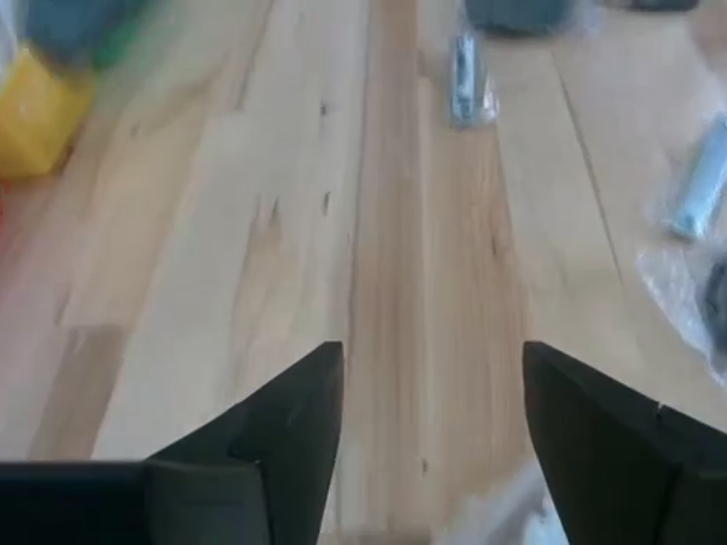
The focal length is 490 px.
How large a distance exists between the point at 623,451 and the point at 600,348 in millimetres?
143

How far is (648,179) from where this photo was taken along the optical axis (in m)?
0.242

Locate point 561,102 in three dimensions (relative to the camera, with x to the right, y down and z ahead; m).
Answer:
(0.118, -0.101, 0.284)

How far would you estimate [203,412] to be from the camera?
200 mm

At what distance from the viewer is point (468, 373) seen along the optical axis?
196 millimetres

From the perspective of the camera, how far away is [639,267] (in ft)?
0.702

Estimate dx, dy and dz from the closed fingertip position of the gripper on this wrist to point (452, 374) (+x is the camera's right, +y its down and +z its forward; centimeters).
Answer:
(1.9, 2.1, 8.8)

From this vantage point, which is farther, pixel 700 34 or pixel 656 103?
pixel 700 34

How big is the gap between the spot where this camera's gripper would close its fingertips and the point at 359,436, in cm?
9.1

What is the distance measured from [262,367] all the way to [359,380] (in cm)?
4.2

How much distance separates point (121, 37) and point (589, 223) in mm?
340

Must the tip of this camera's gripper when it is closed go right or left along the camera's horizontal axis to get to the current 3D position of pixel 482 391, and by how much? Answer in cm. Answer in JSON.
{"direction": "right", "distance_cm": 3.0}

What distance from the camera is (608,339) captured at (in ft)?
0.644

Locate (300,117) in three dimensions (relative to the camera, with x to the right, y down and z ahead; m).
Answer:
(-0.038, -0.094, 0.302)

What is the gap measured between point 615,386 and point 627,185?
0.650 feet

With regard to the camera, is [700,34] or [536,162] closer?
[536,162]

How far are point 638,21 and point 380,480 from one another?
34.1cm

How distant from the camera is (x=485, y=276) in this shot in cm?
22.1

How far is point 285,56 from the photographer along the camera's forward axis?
34.2cm

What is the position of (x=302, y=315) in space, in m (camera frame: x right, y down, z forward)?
(-0.027, 0.019, 0.221)

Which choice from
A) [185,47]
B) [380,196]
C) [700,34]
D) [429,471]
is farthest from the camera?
[185,47]

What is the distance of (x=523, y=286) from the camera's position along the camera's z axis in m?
0.216

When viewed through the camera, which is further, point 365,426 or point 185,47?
point 185,47

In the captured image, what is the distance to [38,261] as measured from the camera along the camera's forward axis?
0.845 feet

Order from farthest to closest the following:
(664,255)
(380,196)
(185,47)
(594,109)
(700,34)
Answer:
(185,47), (700,34), (594,109), (380,196), (664,255)

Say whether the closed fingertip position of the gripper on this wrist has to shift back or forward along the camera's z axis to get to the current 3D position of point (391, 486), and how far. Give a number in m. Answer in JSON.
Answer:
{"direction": "forward", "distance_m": 0.066}

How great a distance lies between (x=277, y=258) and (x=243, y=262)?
0.017m
